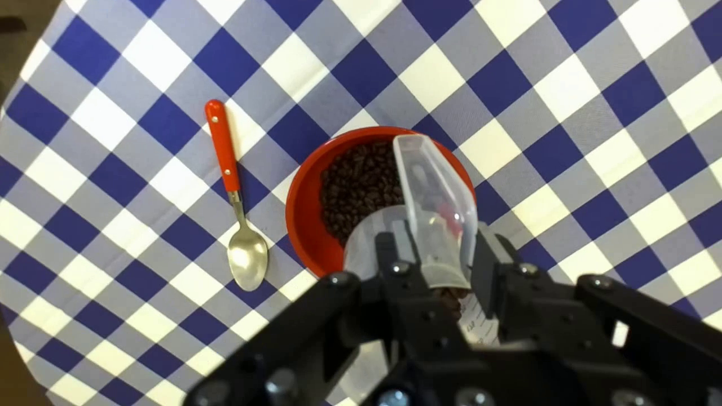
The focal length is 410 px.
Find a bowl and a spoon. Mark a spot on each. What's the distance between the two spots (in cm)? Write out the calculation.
Bowl: pixel (309, 225), depth ≈ 40.0 cm
Spoon: pixel (233, 197), depth ≈ 41.2 cm
Gap in the image plane ≈ 8.2 cm
Depth gap = 41.2 - 40.0 = 1.2 cm
Straight-line distance = sqrt(gap in the image plane^2 + depth gap^2) = sqrt(8.2^2 + 1.2^2) = 8.3 cm
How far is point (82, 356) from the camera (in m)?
0.516
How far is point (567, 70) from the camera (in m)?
0.366
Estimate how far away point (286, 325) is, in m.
0.102
